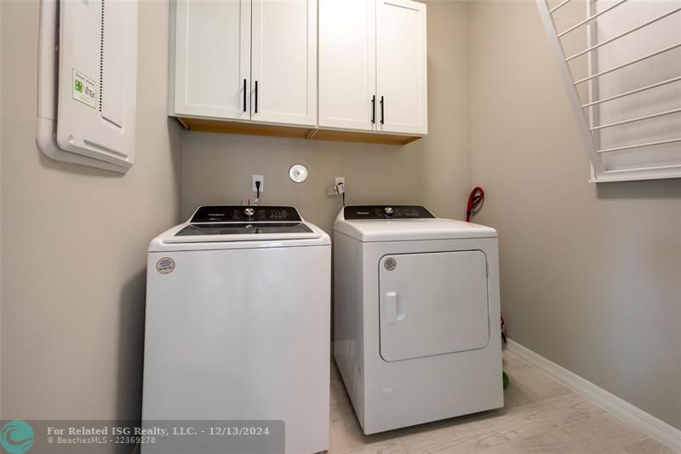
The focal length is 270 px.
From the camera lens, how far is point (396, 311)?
1290mm

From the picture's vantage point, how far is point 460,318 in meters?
1.37

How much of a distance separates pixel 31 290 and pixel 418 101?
202 cm

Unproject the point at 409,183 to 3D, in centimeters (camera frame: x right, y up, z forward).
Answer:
(57, 36, 229)

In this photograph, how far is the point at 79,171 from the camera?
81 cm

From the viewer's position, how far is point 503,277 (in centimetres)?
212

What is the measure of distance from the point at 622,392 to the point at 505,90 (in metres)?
1.98

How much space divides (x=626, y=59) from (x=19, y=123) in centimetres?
231

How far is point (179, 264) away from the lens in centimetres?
100

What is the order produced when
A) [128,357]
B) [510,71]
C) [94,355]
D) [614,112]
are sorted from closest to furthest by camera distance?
[94,355]
[128,357]
[614,112]
[510,71]

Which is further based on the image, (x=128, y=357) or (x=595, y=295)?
(x=595, y=295)

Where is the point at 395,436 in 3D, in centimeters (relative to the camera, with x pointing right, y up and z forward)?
(27, -102, 134)

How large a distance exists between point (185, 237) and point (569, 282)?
2065mm

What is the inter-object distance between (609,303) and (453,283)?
87 cm

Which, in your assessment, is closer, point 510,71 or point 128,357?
point 128,357

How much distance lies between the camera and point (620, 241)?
1390 millimetres

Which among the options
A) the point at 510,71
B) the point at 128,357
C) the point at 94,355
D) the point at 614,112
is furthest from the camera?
the point at 510,71

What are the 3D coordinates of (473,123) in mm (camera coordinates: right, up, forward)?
(1160, 904, 2387)

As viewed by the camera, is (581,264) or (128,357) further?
(581,264)

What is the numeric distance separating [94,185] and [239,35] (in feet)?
3.84

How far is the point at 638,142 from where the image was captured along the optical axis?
131cm

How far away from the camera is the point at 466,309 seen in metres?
1.38

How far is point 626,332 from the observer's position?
138 cm
